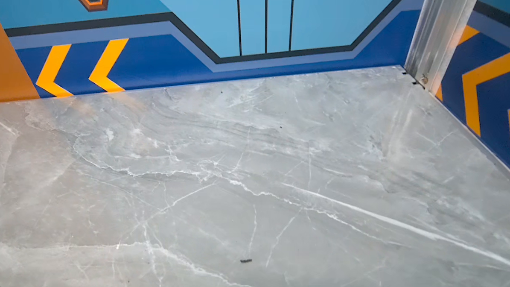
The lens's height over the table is 18.6 cm.
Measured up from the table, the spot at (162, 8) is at 8.1 cm.
